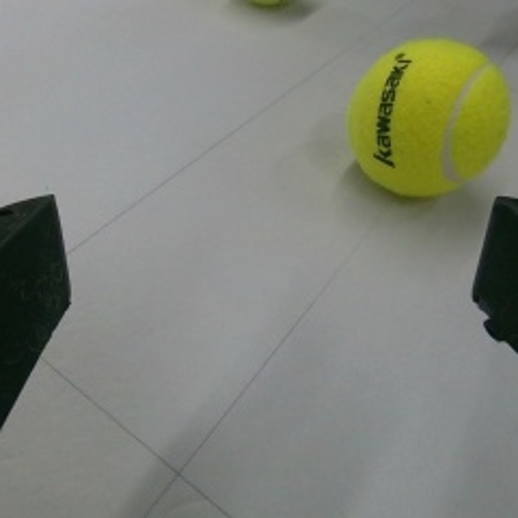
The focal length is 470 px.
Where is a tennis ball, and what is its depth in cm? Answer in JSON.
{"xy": [430, 102], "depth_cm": 17.9}
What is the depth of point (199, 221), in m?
0.206
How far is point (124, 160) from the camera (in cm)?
23.2
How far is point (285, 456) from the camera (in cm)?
13.9
